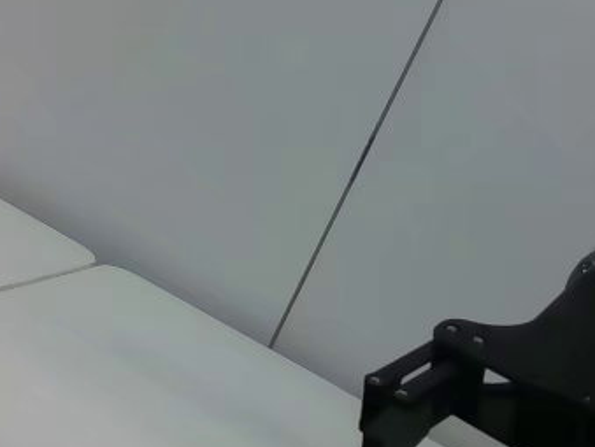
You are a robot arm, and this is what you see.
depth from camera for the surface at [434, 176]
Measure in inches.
33 in.
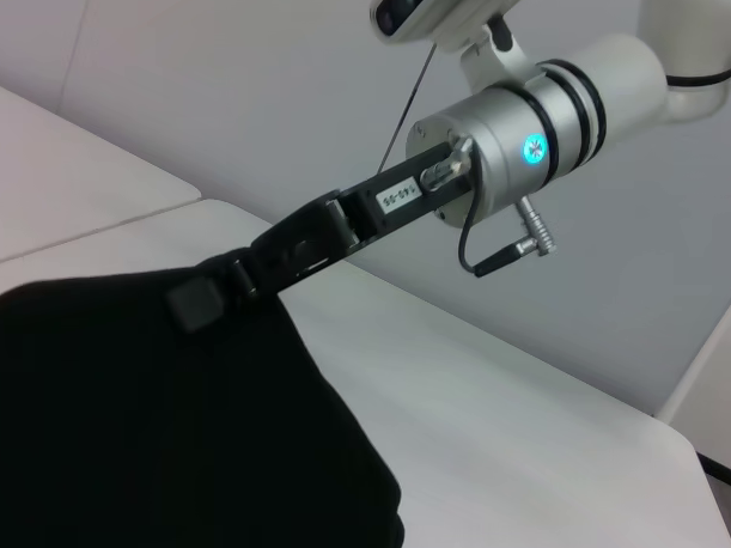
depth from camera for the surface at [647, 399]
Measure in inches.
29 in.
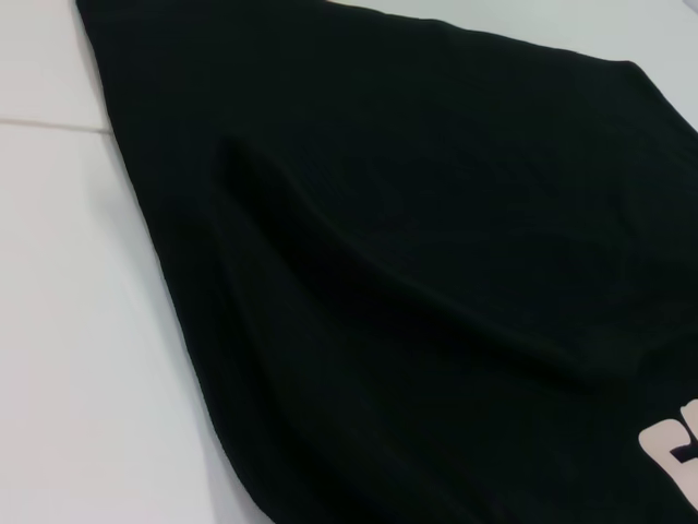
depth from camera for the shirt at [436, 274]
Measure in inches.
12 in.
